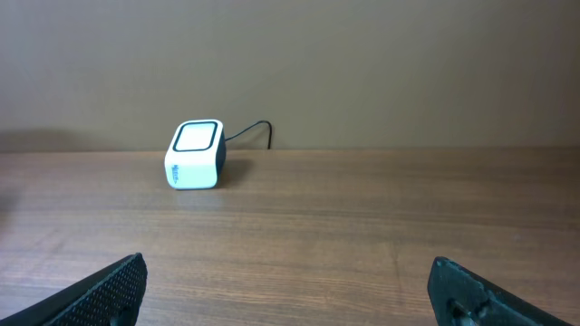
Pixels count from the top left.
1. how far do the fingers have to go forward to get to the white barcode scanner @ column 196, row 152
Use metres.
0.382 m
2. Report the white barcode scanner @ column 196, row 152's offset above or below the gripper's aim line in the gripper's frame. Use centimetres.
Down: 11.9 cm
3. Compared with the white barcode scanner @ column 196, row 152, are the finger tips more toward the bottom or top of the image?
Bottom
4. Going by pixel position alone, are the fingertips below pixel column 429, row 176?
Yes
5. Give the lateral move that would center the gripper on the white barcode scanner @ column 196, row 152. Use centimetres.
Left: 15.5 cm
